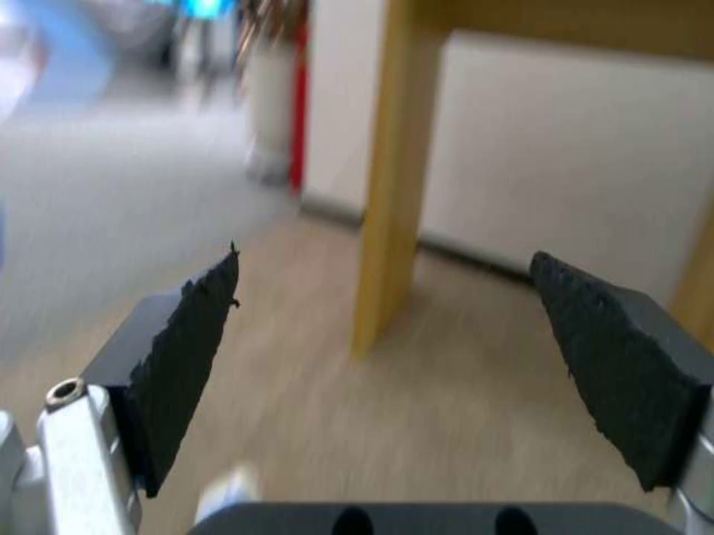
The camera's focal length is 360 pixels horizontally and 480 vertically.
Guess how far point x=326, y=366 is from the lens.
A. 77.2 centimeters
B. 137.4 centimeters
A.

the depth at point x=648, y=80?
A. 49.9 centimeters
B. 181.4 centimeters
C. 95.1 centimeters
C.

With point x=367, y=123 as zero, what's the depth of point x=288, y=27?
A. 38.6 centimeters
B. 18.0 centimeters
A.

How long would a straight line from point x=648, y=80 to point x=605, y=88 be?
A. 5.5 centimeters
B. 3.2 centimeters
C. 16.1 centimeters
D. 9.4 centimeters
D.

Roughly how far is point x=288, y=27 from point x=283, y=266 in the actual scene?
A. 188.8 centimeters
B. 102.7 centimeters
B.

How far into the scene is point x=605, y=88, counting from the camera?
A. 99.3 centimeters
B. 150.5 centimeters
C. 228.2 centimeters
A.

At what distance from the camera does point x=283, y=266 appear?
A. 193.6 centimeters
B. 64.0 centimeters
C. 336.5 centimeters
D. 111.3 centimeters
D.

